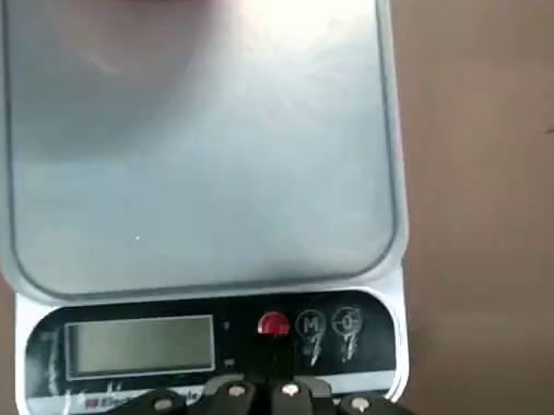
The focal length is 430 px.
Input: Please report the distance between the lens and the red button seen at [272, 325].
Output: 16.2 cm from the camera.
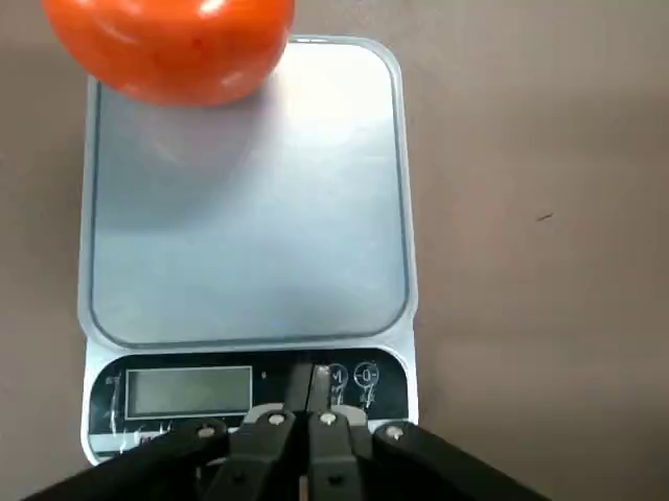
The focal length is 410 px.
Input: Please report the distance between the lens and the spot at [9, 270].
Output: 19.5 cm from the camera.
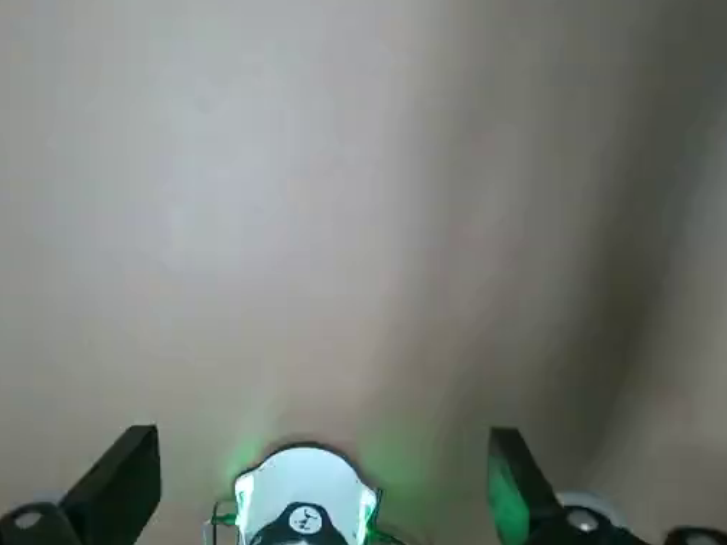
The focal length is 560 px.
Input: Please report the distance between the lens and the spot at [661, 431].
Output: 73.9 cm from the camera.
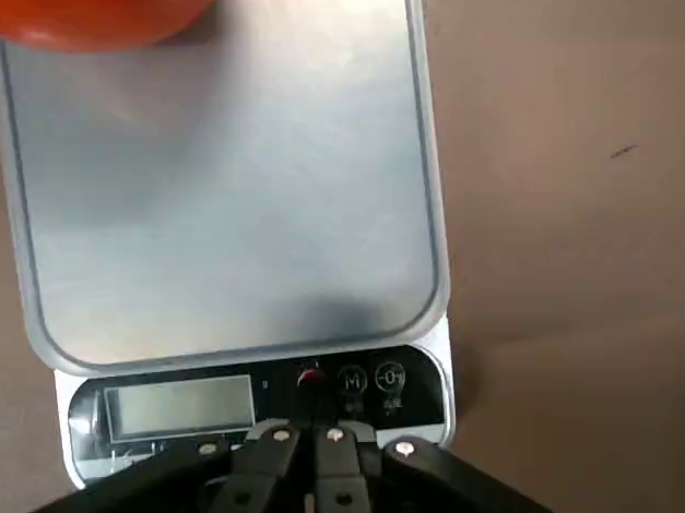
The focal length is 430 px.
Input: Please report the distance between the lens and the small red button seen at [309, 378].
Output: 15.1 cm from the camera.
